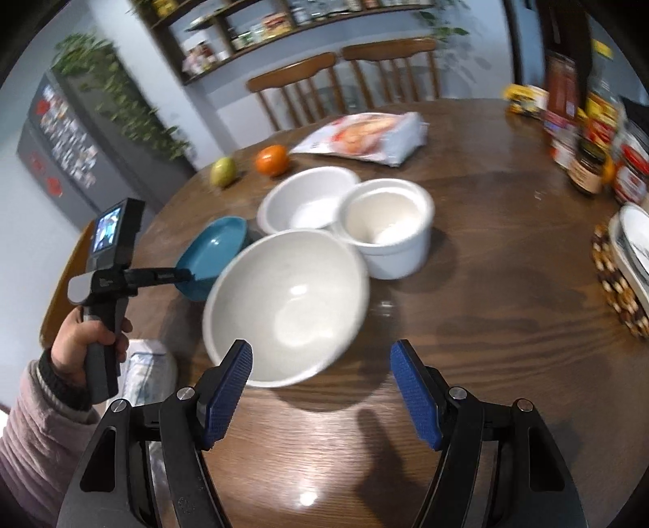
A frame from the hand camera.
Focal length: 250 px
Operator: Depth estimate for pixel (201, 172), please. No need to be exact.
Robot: 61 centimetres
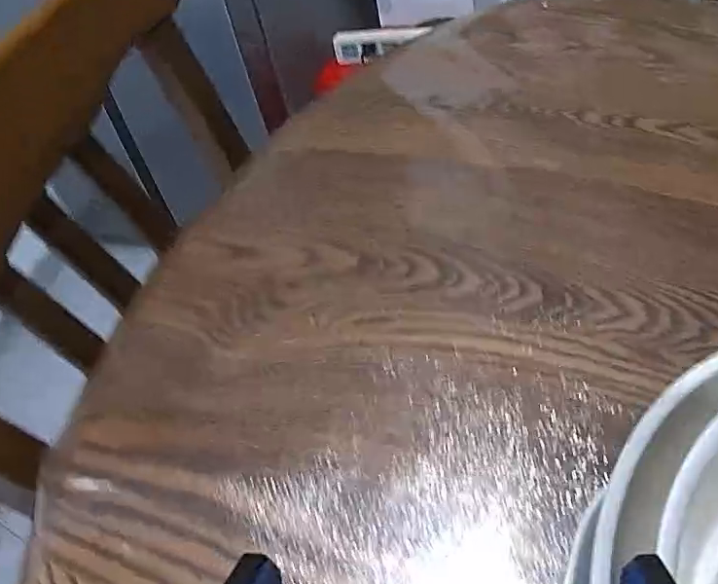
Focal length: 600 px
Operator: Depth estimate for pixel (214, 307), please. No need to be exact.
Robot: 28 centimetres
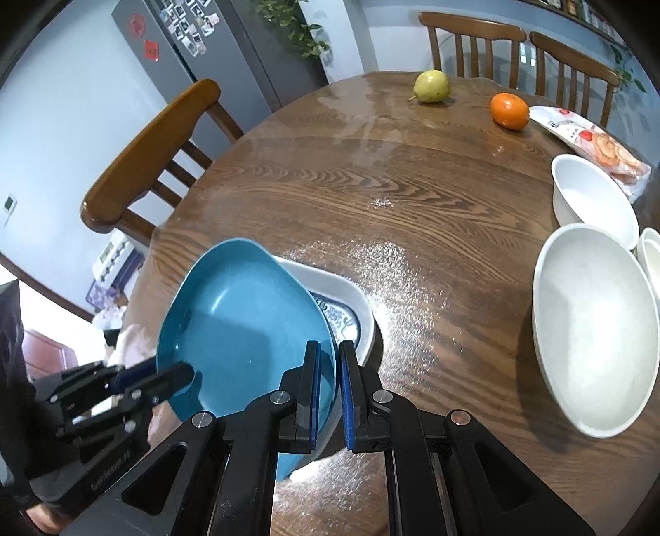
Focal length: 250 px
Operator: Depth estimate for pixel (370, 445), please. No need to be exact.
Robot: 6 centimetres
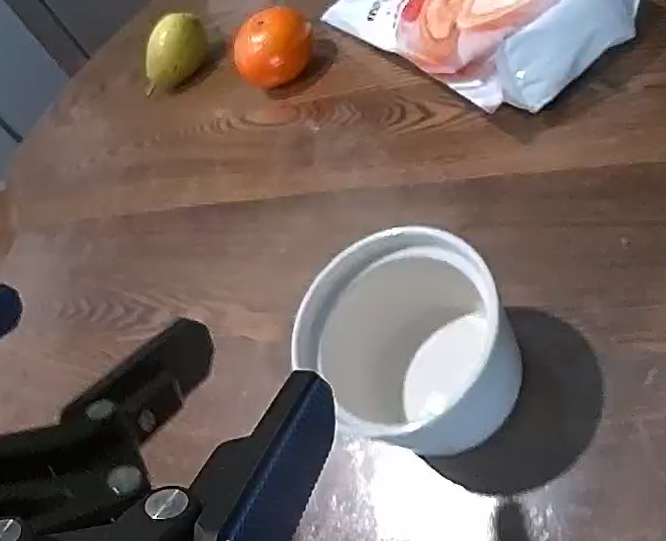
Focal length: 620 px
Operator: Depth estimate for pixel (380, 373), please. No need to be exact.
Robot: 27 centimetres
